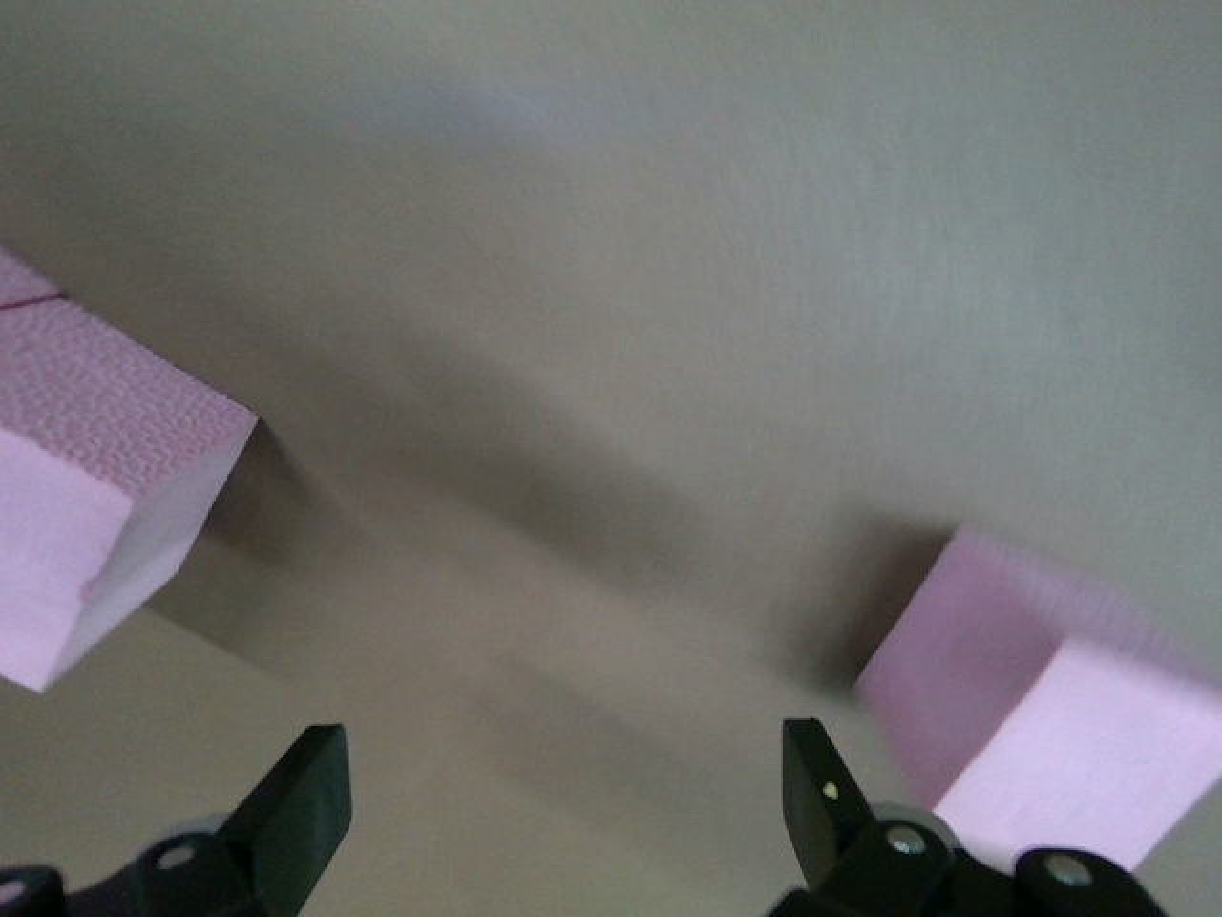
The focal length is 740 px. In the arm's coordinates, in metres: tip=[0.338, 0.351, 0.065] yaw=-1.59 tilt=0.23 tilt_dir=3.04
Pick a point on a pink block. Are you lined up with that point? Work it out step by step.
Pink block: pixel (86, 509)
Spot straight below the gripper: (582, 577)
Error right in the image: about -0.102 m
Error up in the image: about 0.051 m
Image right, in the arm's axes = (cos(yaw), sin(yaw)) = (cos(-1.59), sin(-1.59)) = (-0.019, -1.000)
Image up, in the arm's axes = (-sin(yaw), cos(yaw)) = (1.000, -0.019)
Move = error right * image right + error up * image up = -0.102 * (-0.019, -1.000) + 0.051 * (1.000, -0.019) = (0.053, 0.101) m
Goal = tip + move = (0.338, 0.351) + (0.053, 0.101) = (0.391, 0.452) m
Length of the move = sqrt(0.053^2 + 0.101^2) = 0.114 m
Lined up (within 0.02 m)? 0.114 >= 0.02, so no
